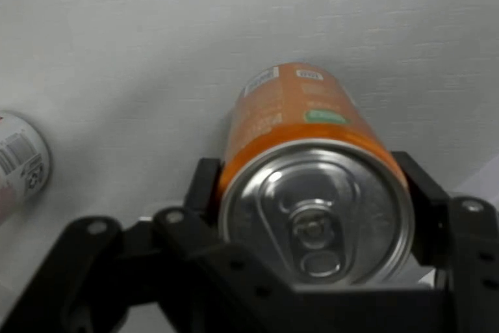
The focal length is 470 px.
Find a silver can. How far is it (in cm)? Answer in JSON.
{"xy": [315, 201], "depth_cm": 14.1}
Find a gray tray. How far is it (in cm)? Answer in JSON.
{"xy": [107, 10], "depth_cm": 25.4}
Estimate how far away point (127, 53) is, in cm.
26.1
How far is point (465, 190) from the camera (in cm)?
26.0
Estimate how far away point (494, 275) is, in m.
0.087
